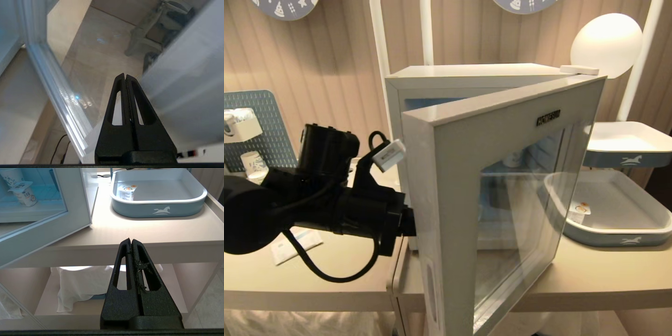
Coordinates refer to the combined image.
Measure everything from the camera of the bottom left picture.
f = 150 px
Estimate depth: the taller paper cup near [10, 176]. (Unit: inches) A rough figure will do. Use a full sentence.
In camera coordinates, the taller paper cup near [10, 176] has a depth of 22 in.

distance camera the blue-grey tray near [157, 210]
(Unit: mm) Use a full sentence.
The range from the camera to the blue-grey tray near [157, 210] is 497 mm.

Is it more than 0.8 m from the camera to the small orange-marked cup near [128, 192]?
Nope.

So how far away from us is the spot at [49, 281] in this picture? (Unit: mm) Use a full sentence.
In camera coordinates, the spot at [49, 281] has a depth of 954 mm.

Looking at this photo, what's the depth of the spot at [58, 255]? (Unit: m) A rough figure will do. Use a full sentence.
Relative to the camera, the spot at [58, 255] sits at a depth of 0.48 m.

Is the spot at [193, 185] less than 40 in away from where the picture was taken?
Yep.

